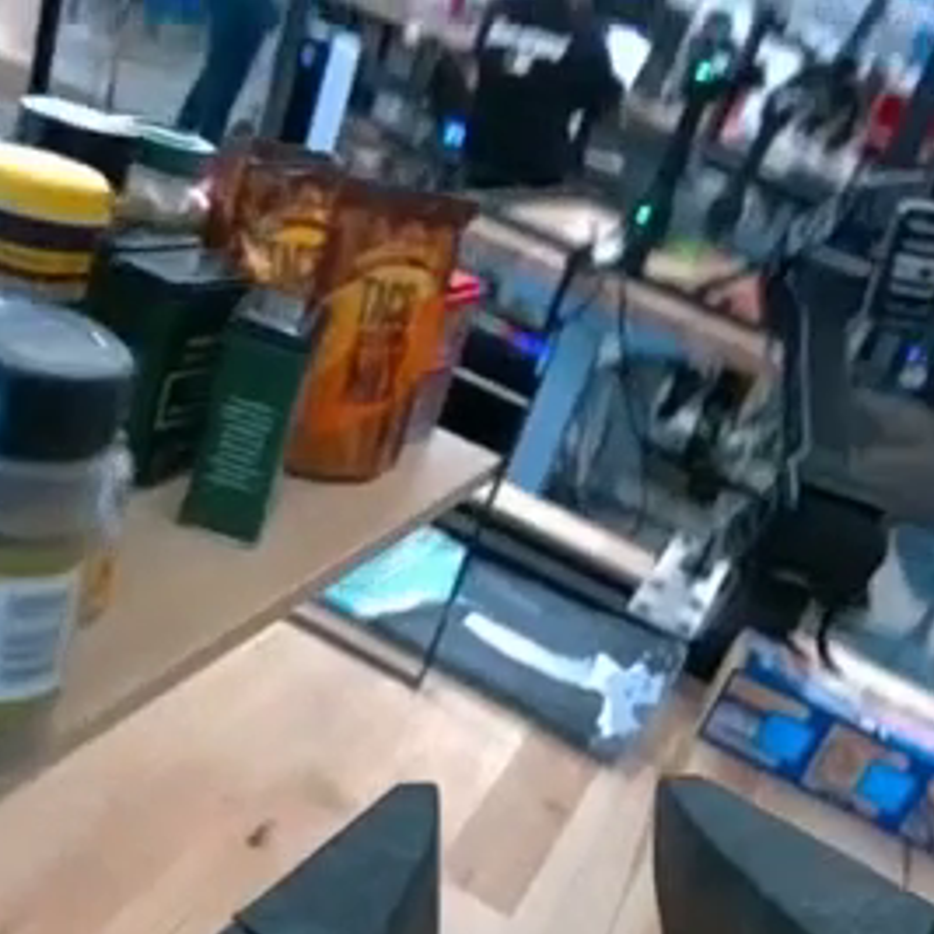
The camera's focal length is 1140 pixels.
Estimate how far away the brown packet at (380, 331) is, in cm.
47.0
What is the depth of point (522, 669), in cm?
71.4
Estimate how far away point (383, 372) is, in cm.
48.3
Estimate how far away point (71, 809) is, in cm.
49.0
